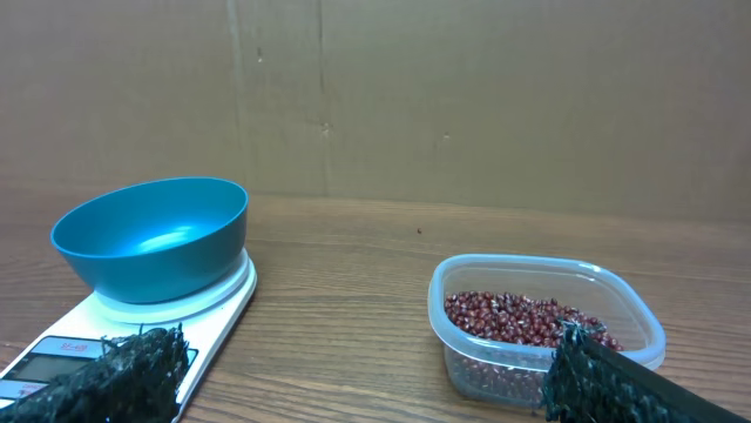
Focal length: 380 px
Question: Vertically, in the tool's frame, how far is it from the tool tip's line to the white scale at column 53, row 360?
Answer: down 16.3 centimeters

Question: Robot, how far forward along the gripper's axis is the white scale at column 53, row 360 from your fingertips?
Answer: ~15.1 centimeters

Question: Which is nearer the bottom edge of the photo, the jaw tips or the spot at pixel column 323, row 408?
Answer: the spot at pixel column 323, row 408

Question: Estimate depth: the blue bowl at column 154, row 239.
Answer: ~41.9 centimeters

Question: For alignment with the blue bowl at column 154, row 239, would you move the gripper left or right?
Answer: left

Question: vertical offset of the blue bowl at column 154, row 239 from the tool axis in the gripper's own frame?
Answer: down 13.2 centimeters

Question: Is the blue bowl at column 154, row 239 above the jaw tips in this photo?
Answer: yes

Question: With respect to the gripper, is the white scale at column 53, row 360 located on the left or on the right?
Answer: left

